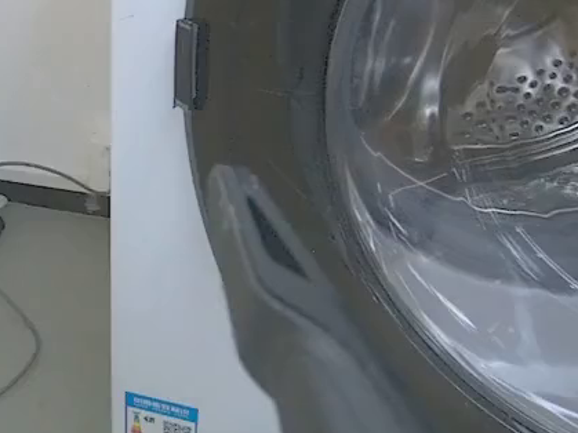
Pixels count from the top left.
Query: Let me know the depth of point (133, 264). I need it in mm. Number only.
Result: 559
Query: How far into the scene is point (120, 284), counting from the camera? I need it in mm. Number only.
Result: 571
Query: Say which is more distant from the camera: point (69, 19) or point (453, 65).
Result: point (69, 19)
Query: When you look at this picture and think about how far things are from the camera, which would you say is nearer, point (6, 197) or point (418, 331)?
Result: point (418, 331)
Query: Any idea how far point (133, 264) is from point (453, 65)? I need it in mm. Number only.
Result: 282
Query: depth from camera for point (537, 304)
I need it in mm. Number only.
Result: 556
